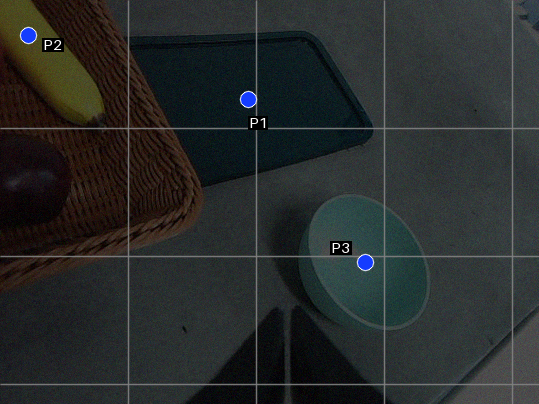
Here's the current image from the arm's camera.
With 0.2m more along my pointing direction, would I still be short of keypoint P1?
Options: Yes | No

Yes

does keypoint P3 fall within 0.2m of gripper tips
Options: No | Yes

No

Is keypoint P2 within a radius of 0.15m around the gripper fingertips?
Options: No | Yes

No

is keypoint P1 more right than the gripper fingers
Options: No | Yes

No

